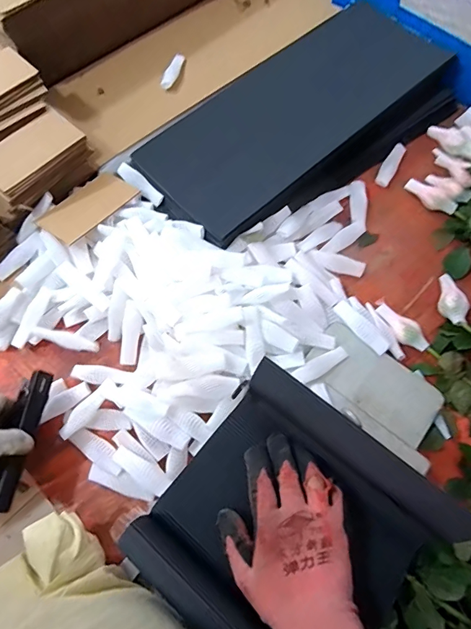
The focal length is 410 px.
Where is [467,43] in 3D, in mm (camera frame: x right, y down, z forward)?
(410, -479, 717)

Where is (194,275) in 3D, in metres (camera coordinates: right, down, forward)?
(-0.054, -0.052, 0.542)

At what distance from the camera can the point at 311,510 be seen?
0.34m

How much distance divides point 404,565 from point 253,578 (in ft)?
0.47

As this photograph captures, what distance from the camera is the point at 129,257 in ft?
1.83

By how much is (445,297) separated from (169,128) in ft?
1.61

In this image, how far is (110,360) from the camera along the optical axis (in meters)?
0.57

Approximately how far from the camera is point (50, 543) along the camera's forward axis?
400 mm

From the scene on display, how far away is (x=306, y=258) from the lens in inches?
23.45

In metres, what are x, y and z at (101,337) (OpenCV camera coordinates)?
(-0.193, 0.033, 0.583)

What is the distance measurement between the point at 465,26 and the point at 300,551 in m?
0.85

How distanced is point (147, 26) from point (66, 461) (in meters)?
0.80

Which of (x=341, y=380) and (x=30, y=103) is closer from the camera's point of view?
(x=341, y=380)

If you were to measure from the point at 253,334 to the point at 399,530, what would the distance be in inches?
10.40

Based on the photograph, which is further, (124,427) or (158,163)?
(158,163)

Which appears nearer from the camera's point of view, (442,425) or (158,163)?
(442,425)

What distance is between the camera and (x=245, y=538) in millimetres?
347

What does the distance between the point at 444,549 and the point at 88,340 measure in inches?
18.85

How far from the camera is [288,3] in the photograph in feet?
2.71

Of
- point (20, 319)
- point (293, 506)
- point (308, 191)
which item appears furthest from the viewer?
point (308, 191)

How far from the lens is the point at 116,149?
67.7 cm

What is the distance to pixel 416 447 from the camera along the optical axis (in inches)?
19.93

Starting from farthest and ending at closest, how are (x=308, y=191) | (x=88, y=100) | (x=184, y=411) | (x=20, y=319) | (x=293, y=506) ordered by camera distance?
1. (x=88, y=100)
2. (x=308, y=191)
3. (x=20, y=319)
4. (x=184, y=411)
5. (x=293, y=506)
